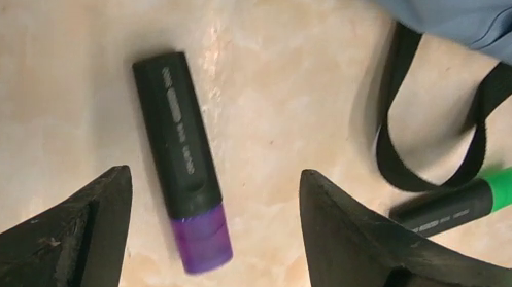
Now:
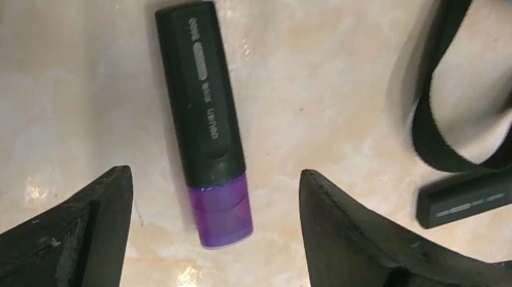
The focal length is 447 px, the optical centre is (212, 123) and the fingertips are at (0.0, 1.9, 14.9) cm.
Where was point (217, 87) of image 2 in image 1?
[191, 127]
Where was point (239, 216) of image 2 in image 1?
[219, 243]
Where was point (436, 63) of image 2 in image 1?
[394, 93]
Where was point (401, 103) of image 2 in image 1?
[364, 131]
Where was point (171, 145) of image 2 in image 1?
[152, 181]
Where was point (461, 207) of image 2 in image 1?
[429, 224]
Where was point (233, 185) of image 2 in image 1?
[211, 215]
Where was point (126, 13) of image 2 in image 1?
[106, 67]
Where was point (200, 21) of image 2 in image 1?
[172, 69]
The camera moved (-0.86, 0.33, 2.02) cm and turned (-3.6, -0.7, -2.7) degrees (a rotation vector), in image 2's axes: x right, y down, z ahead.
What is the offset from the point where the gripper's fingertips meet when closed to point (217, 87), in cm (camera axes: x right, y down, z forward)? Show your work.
Match in image 1: (191, 127)
Lens distortion: small
Without the rotation = (191, 127) rotated by (3.6, 0.7, 2.7) degrees = (197, 98)
Disparity in x = 197 − 217 = -20 px
Pixels from centre = 197 − 212 = -15 px
Depth = (focal length × move right − pixels from centre × move ahead) ÷ disparity = (447 × (-0.86) − (-15) × 2.02) ÷ (-20) = (-384.42 − (-30.3)) ÷ (-20) = -354.12 ÷ (-20) = 17.7 cm
Right of the camera = (x − centre x) × depth ÷ focal length = (217 − 212) × 17.7 ÷ 447 = 0.2 cm
Down from the camera = (y − centre y) × depth ÷ focal length = (87 − 123) × 17.7 ÷ 447 = -1.4 cm
Offset = (right, down, depth) − fingertips = (0.2, -1.4, 17.7) − (0.0, 1.9, 14.9) = (0.2, -3.3, 2.8) cm
Is that point where the fingertips would close? no
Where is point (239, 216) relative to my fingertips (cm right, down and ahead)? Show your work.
Match in image 1: (219, 243)
Lens distortion: small
Without the rotation = (219, 243) rotated by (3.6, 0.7, 2.7) degrees = (219, 214)
Disparity in x = 219 − 239 = -20 px
Pixels from centre = 219 − 212 = 7 px
Depth = (focal length × move right − pixels from centre × move ahead) ÷ disparity = (447 × (-0.86) − 7 × 2.02) ÷ (-20) = (-384.42 − 14.14) ÷ (-20) = -398.56 ÷ (-20) = 19.9 cm
Right of the camera = (x − centre x) × depth ÷ focal length = (239 − 212) × 19.9 ÷ 447 = 1.2 cm
Down from the camera = (y − centre y) × depth ÷ focal length = (216 − 123) × 19.9 ÷ 447 = 4.1 cm
Offset = (right, down, depth) − fingertips = (1.2, 4.1, 19.9) − (0.0, 1.9, 14.9) = (1.2, 2.2, 5.0) cm
Is that point where the fingertips would close? no
